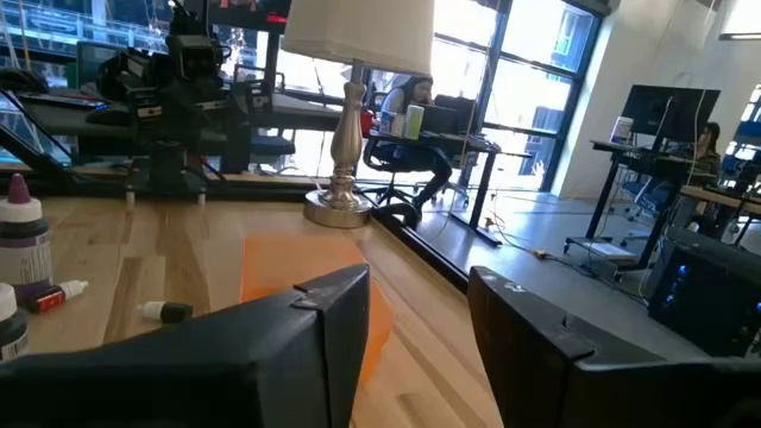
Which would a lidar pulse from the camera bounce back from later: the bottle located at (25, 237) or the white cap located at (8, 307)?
the bottle
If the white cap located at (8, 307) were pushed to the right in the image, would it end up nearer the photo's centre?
yes
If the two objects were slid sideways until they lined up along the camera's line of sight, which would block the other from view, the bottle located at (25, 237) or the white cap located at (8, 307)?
the white cap
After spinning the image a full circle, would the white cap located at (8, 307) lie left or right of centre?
left
